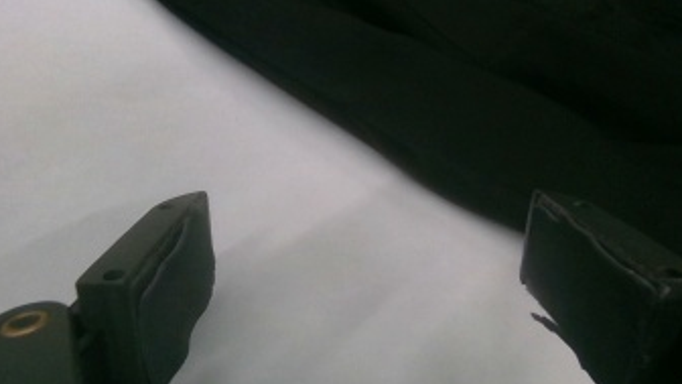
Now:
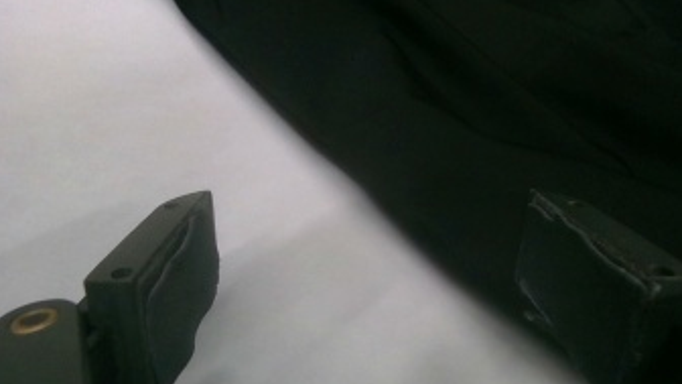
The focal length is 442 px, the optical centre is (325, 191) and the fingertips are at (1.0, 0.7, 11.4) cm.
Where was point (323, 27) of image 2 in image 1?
[298, 18]
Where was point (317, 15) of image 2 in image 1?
[292, 6]
